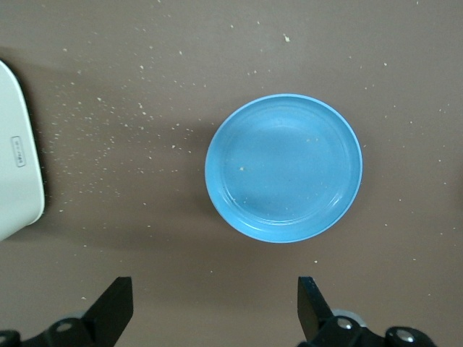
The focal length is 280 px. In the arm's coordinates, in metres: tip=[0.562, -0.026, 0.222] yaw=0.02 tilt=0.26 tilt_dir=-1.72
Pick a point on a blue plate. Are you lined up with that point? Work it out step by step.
Blue plate: pixel (283, 159)
Where the gripper would land: (233, 167)
Offset right in the image ~ 0.067 m
Offset up in the image ~ 0.010 m
Image right, in the arm's axes = (cos(yaw), sin(yaw)) = (cos(0.02), sin(0.02)) = (1.000, 0.020)
Image up, in the arm's axes = (-sin(yaw), cos(yaw)) = (-0.020, 1.000)
Move = offset right * image right + offset up * image up = 0.067 * (1.000, 0.020) + 0.010 * (-0.020, 1.000) = (0.067, 0.011) m
New position = tip + move = (0.562, -0.026) + (0.067, 0.011) = (0.629, -0.015) m
Distance to move = sqrt(0.067**2 + 0.011**2) = 0.068 m
Lined up (within 0.02 m)? 0.068 >= 0.02, so no
